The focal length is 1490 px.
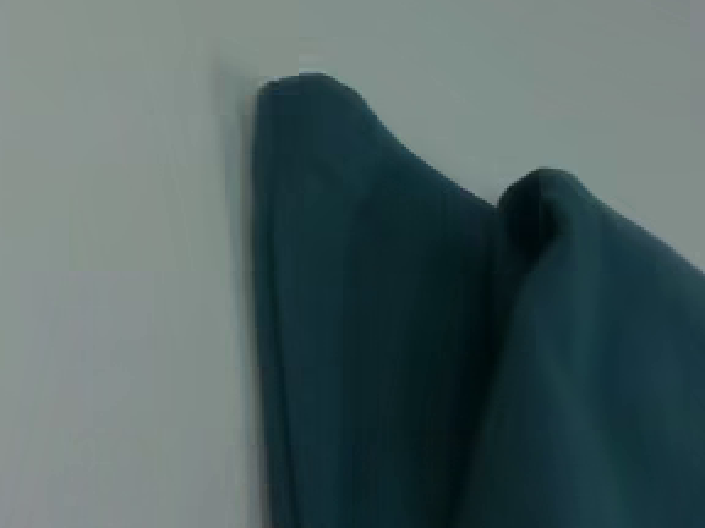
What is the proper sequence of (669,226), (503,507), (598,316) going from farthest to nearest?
(669,226) → (598,316) → (503,507)

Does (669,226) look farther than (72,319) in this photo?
Yes

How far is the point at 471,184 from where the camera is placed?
0.347 m

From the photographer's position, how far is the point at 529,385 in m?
0.308

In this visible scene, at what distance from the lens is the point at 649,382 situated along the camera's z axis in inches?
13.73

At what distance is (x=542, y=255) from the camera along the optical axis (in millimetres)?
347

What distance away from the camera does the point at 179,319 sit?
0.834 feet

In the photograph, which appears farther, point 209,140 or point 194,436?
point 209,140

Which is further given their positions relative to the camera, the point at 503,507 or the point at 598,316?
the point at 598,316

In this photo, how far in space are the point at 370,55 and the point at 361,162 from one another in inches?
1.55

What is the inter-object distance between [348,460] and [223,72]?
8.7 centimetres

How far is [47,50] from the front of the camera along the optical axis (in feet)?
0.879

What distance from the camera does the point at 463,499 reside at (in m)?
0.283

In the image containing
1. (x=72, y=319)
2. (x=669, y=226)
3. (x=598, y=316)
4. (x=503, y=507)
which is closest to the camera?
(x=72, y=319)

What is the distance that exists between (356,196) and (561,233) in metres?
0.064

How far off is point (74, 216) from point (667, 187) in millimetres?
220

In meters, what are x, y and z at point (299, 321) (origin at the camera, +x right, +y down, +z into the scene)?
(-0.010, 0.011, 0.279)

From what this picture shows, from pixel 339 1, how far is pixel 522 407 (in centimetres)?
11.0

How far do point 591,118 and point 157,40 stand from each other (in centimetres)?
15.8

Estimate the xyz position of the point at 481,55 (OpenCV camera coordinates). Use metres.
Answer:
(0.033, -0.054, 0.390)

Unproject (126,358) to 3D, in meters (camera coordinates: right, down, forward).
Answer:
(-0.037, 0.015, 0.240)

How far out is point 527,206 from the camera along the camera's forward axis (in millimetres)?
356

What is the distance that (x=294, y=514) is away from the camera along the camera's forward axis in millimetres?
250
